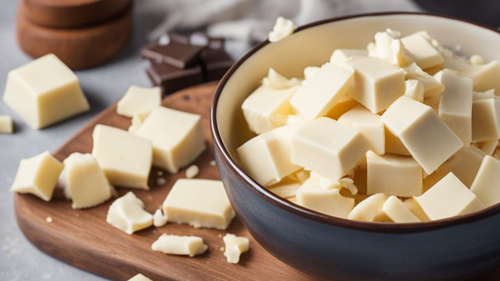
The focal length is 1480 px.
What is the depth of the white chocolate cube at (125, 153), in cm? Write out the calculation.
Opposite edges: (121, 129), (122, 187)
Actual size ~ 2.7 cm
Apparent size = sqrt((122 - 121)**2 + (187 - 129)**2) = 58 px
Distance = focal length * actual size / apparent size = 1480 * 2.7 / 58 = 68.9 cm
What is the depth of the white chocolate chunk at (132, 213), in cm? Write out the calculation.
Opposite edges: (117, 198), (140, 230)
Actual size ~ 1.8 cm
Apparent size = sqrt((140 - 117)**2 + (230 - 198)**2) = 39 px
Distance = focal length * actual size / apparent size = 1480 * 1.8 / 39 = 68.3 cm
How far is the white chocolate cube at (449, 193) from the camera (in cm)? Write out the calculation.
Opposite edges: (428, 218), (468, 188)
Actual size ~ 2.1 cm
Apparent size = sqrt((468 - 428)**2 + (218 - 188)**2) = 50 px
Distance = focal length * actual size / apparent size = 1480 * 2.1 / 50 = 62.2 cm
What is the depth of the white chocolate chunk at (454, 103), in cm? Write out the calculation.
Opposite edges: (460, 76), (464, 145)
Actual size ~ 3.0 cm
Apparent size = sqrt((464 - 460)**2 + (145 - 76)**2) = 69 px
Distance = focal length * actual size / apparent size = 1480 * 3.0 / 69 = 64.3 cm
